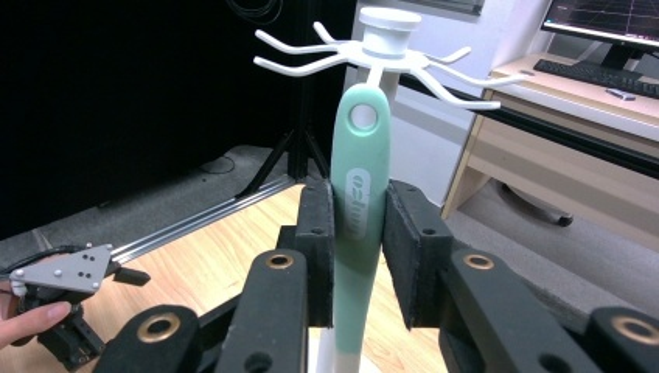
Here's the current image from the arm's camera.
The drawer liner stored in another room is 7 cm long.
From where this photo was taken, how far away is the spot at [359, 193]? Reply in plain English.
Answer: Its depth is about 4 inches.
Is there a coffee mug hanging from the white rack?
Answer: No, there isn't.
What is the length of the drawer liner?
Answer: 7 cm
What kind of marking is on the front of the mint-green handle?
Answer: It has a pale oval logo with lettering running along the handle.
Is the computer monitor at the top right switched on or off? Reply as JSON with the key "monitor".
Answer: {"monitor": "on"}
